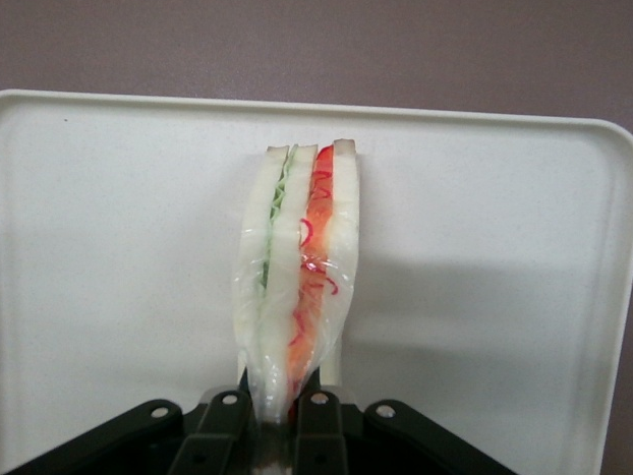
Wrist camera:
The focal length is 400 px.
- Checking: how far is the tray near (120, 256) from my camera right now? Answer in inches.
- 9.3 inches
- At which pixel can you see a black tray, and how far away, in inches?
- I can't answer that: there isn't a black tray in the photo.
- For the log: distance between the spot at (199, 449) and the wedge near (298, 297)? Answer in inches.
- 2.6 inches
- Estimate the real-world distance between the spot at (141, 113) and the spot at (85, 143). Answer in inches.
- 1.5 inches
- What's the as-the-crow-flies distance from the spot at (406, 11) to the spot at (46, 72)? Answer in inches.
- 8.1 inches
